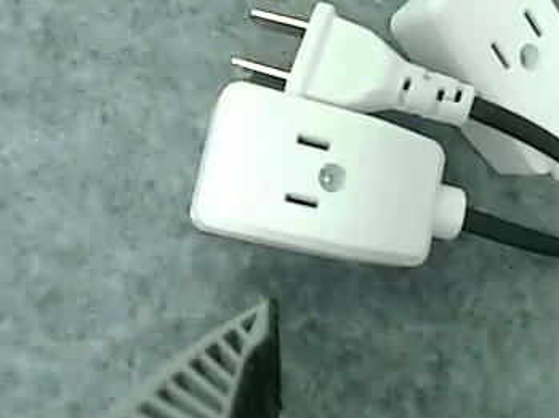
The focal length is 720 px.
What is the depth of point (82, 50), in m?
0.156
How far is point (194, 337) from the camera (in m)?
0.152
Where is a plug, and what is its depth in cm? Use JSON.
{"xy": [300, 175], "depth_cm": 14.5}
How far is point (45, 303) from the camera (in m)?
0.145
